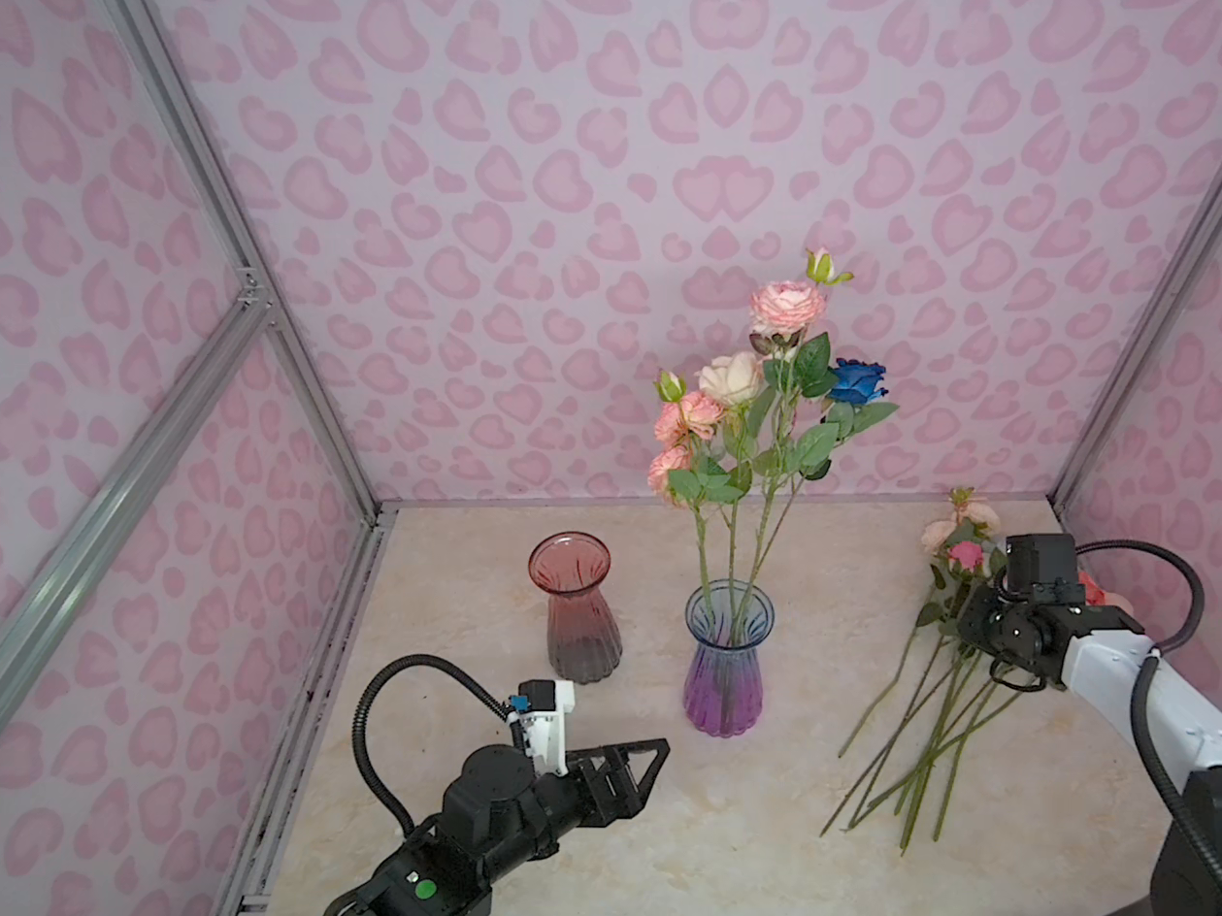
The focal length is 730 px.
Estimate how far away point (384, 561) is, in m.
1.172
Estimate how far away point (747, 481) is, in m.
0.811
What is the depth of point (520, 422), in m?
1.148
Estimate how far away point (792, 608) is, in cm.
109.7
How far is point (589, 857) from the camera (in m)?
0.863
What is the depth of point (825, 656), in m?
1.043
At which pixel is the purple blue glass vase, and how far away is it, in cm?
(730, 620), 87.0 cm
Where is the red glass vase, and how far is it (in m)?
(584, 644), 0.939 m
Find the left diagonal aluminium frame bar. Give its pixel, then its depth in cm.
(185, 405), 78.6 cm
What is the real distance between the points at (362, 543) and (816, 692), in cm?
80.2
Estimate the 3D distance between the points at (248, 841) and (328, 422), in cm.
60.1
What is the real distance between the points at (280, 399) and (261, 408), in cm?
4.8
